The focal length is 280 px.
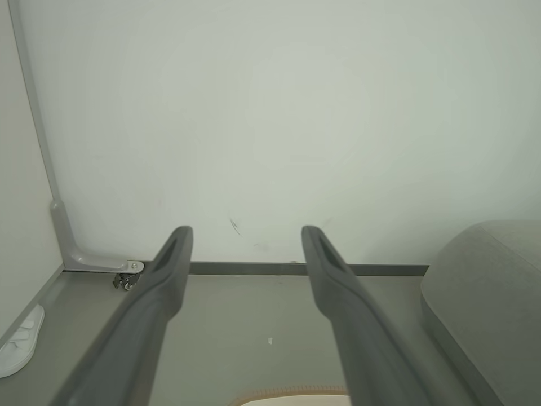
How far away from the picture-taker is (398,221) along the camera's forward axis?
2.681 feet

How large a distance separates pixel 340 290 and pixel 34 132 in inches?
28.26

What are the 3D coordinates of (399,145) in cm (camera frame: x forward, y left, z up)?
(69.8, -32.0, 14.2)

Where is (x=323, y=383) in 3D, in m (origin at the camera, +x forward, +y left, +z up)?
(0.572, -0.108, -0.368)

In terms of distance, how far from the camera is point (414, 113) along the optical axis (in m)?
0.660

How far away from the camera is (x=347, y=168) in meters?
0.713

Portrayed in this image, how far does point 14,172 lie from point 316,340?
0.747 metres

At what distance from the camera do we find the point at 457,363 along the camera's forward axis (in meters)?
0.612

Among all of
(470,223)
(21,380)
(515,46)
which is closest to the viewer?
(21,380)

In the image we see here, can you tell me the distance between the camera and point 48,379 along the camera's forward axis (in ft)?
1.650

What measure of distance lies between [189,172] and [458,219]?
2.572ft

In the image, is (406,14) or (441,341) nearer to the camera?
(406,14)

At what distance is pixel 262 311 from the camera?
0.726m

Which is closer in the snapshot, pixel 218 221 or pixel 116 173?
pixel 116 173

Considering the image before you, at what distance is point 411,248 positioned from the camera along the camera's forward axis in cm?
87.9

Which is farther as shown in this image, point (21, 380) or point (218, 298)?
point (218, 298)

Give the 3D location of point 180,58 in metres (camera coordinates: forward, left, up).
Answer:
(0.546, 0.186, 0.297)

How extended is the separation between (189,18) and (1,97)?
1.242 feet

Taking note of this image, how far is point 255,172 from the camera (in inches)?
27.06

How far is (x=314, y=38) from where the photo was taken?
558mm

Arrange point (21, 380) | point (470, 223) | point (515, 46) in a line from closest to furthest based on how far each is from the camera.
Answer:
1. point (21, 380)
2. point (515, 46)
3. point (470, 223)

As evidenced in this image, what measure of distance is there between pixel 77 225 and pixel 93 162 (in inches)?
7.57

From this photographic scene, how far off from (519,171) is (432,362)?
0.567m
